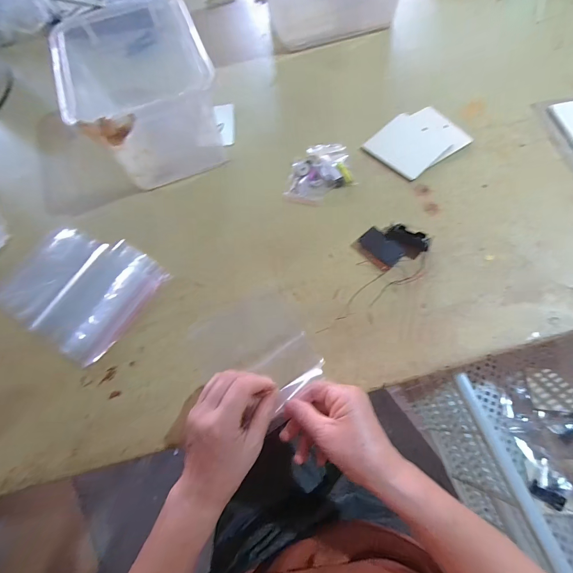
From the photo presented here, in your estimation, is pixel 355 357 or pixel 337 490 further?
pixel 337 490

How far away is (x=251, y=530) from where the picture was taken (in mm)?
374

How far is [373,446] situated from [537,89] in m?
0.647

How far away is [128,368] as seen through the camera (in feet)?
1.251

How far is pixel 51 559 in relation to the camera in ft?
2.533

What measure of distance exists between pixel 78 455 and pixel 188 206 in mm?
338

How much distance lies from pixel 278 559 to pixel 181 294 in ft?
1.117

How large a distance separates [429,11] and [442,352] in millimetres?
701

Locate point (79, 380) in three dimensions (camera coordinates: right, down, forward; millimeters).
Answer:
(-243, 113, 382)

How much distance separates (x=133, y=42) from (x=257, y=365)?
529 millimetres

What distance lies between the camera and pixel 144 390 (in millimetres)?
368

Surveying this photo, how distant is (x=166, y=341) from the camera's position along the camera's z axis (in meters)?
0.388

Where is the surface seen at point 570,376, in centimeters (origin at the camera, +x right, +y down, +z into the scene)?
(66.6, 21.2, 65.1)

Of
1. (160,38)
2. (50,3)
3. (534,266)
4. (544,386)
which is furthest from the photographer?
(50,3)

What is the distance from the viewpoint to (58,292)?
17.32 inches

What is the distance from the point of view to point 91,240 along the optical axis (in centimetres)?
47.7

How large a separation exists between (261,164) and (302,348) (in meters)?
0.290

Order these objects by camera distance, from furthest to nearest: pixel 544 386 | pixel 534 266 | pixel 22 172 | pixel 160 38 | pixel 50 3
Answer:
pixel 50 3 → pixel 544 386 → pixel 22 172 → pixel 160 38 → pixel 534 266

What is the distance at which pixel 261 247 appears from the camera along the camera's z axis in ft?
1.421

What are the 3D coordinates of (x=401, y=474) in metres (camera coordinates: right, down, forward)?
(0.103, 0.168, 0.256)

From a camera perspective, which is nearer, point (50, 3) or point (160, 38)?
point (160, 38)

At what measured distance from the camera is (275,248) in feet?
1.406

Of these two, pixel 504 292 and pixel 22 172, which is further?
pixel 22 172
